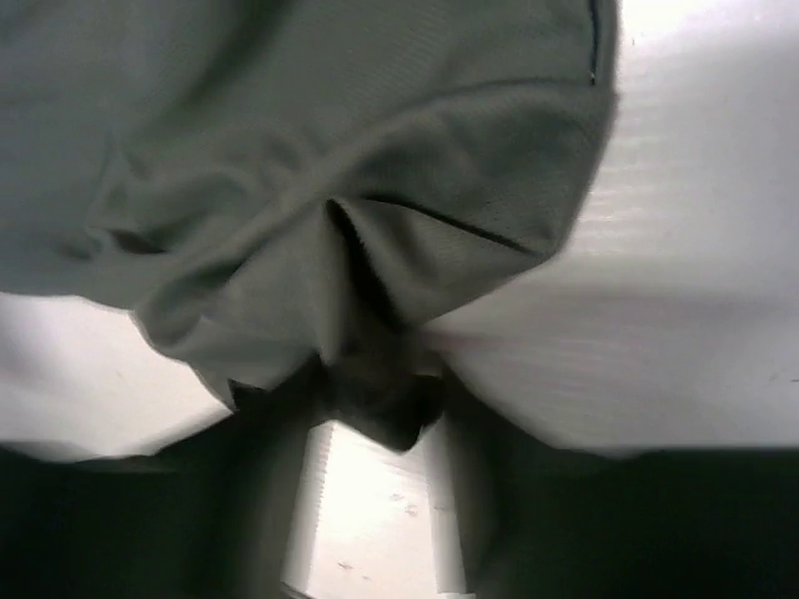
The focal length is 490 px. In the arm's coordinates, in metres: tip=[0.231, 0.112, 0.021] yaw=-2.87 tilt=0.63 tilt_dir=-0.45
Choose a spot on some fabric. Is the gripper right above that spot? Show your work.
Fabric: pixel (290, 180)
Where the gripper would land: (379, 361)
Offset right in the picture ≈ -0.033 m
Offset up in the picture ≈ 0.050 m
Picture right, in the arm's axes = (cos(yaw), sin(yaw)) = (cos(-2.87), sin(-2.87)) = (-0.963, -0.268)
Picture up, in the arm's axes = (-sin(yaw), cos(yaw)) = (0.268, -0.963)
Move = offset right × picture right + offset up × picture up = -0.033 × (-0.963, -0.268) + 0.050 × (0.268, -0.963) = (0.045, -0.039) m
Goal = tip + move = (0.231, 0.112) + (0.045, -0.039) = (0.276, 0.073) m
Length of the move = √(0.045² + (-0.039)²) = 0.060 m
Lined up (within 0.02 m)? 0.060 ≥ 0.02, so no
